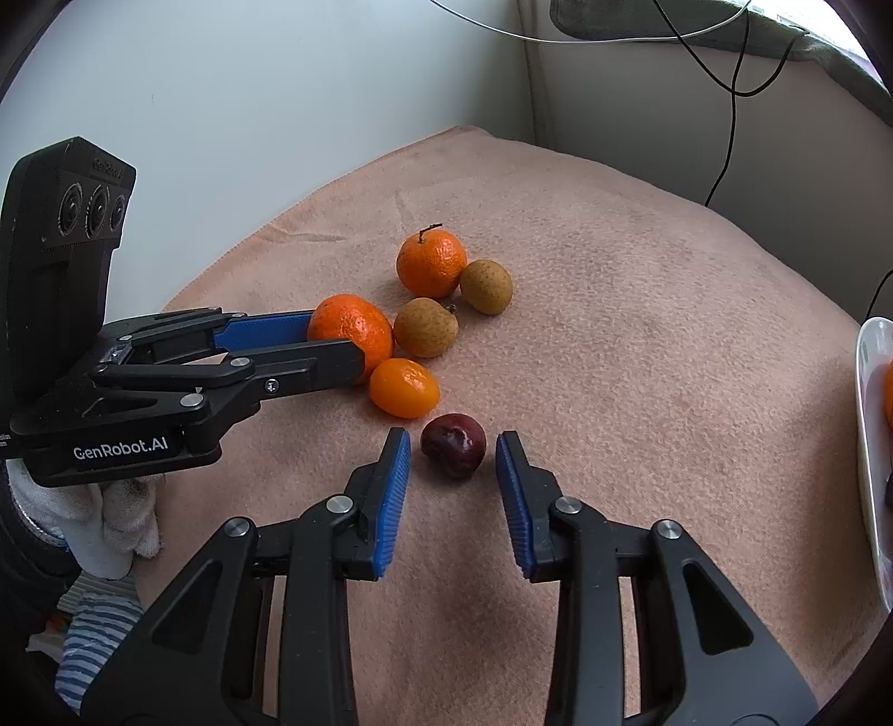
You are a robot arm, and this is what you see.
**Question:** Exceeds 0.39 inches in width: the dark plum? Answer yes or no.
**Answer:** yes

